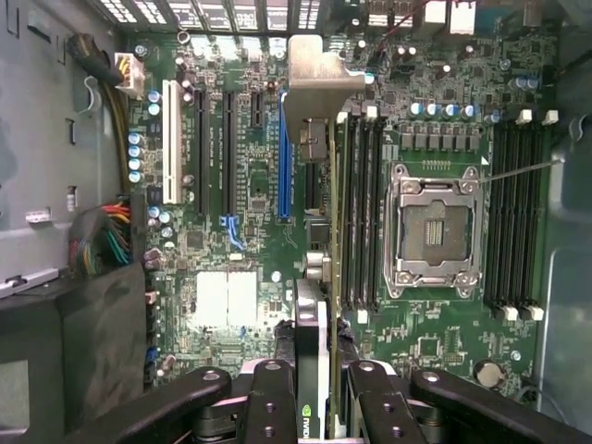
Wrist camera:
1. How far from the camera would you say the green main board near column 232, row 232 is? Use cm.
About 26.0 centimeters.
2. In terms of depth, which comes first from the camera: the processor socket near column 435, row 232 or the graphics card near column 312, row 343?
The graphics card.
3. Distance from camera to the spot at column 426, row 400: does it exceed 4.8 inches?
No.
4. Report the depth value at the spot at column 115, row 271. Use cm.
About 21.3 centimeters.
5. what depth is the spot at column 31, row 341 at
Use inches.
About 5.9 inches.
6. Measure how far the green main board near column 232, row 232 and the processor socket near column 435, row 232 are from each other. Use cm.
About 15.4 centimeters.
